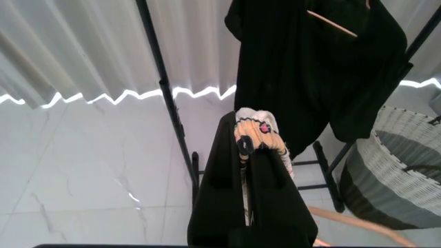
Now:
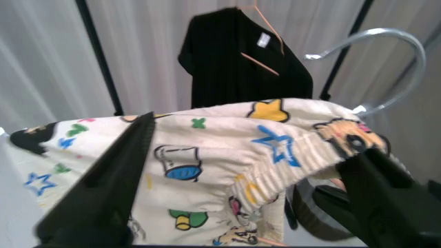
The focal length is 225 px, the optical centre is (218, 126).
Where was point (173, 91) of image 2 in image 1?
[216, 57]
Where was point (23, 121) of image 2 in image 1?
[76, 86]
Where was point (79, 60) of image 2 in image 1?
[123, 23]
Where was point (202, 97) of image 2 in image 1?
[252, 64]
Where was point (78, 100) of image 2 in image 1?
[122, 66]
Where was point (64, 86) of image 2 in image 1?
[110, 51]
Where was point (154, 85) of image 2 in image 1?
[197, 51]
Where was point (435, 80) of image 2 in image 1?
out of view
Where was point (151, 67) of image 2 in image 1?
[194, 31]
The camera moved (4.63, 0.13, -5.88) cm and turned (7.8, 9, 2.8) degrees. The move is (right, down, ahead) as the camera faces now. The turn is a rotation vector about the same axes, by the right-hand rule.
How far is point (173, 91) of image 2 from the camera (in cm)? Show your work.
In image 1: (216, 57)
Lens distortion: small
Without the rotation = (216, 57) rotated by (-7.8, -9, -2.8) degrees = (178, 90)
Shift in x = 178 - 173 = 5 px, too small to triangulate
Depth ≈ 149.5 cm
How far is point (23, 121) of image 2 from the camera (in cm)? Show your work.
In image 1: (76, 86)
Lens distortion: small
Without the rotation = (76, 86) rotated by (-7.8, -9, -2.8) degrees = (22, 123)
Shift in y = 123 - 121 = 2 px, too small to triangulate
Depth ≈ 146.0 cm
